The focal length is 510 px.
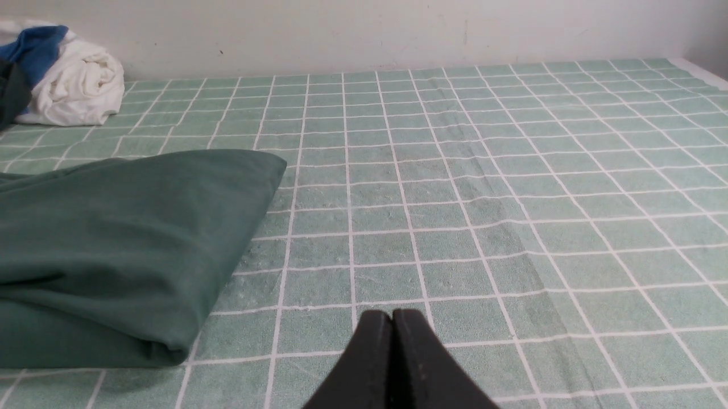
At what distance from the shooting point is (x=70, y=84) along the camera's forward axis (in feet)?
2.104

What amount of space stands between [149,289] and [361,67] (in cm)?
53.9

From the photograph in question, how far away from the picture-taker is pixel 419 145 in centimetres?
54.1

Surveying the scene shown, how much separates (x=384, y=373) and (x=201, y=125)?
1.835 feet

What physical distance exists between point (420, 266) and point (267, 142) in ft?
0.857

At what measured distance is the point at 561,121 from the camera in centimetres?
58.6

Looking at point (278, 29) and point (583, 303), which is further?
point (278, 29)

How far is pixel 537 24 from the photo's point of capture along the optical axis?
730 millimetres

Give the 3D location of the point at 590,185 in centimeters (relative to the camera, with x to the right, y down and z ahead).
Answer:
(19.4, -2.6, 46.5)

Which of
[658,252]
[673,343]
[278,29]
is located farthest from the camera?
[278,29]

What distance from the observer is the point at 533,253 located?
1.257ft

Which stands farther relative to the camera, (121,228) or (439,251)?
(439,251)

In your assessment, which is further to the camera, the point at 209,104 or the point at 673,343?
the point at 209,104

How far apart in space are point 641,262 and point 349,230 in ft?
0.710

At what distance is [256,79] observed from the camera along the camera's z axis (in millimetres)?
729

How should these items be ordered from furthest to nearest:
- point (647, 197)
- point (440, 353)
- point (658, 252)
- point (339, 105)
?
point (339, 105) > point (647, 197) > point (658, 252) > point (440, 353)

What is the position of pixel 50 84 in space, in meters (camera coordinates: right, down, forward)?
(-0.396, -0.159, 0.633)

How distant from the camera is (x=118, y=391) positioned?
287 mm

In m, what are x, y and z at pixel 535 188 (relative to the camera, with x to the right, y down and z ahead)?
(0.144, -0.022, 0.461)

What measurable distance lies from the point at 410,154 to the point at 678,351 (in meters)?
0.298

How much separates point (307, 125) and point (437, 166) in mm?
174

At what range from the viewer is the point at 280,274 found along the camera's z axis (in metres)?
0.368

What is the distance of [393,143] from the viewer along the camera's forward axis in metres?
0.545
